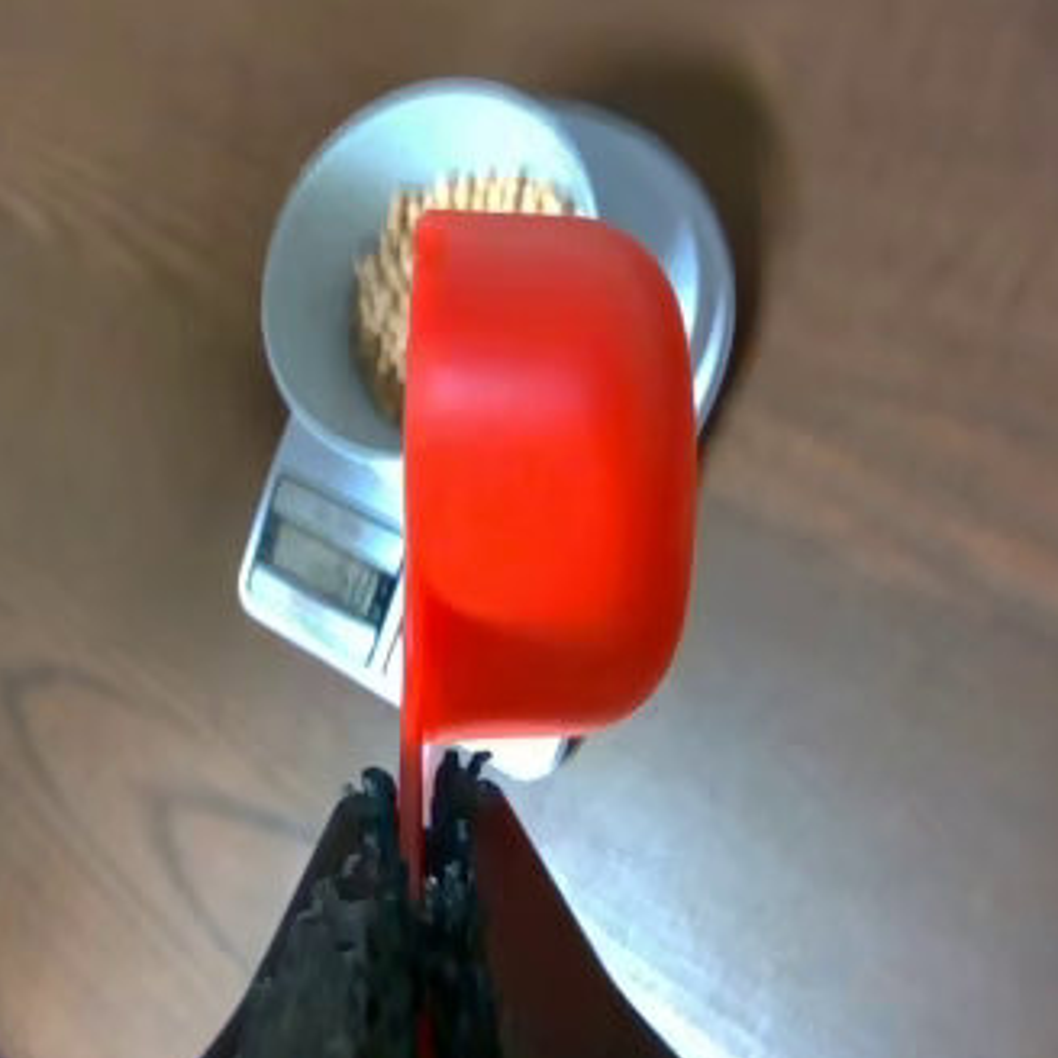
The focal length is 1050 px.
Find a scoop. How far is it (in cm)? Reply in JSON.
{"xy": [546, 437], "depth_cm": 8.9}
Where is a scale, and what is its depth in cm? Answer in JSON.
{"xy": [324, 559], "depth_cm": 41.4}
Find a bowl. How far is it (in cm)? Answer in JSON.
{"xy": [446, 127], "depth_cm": 33.9}
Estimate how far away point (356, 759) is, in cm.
41.8
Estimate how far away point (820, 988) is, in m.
0.324
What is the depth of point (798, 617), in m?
0.338
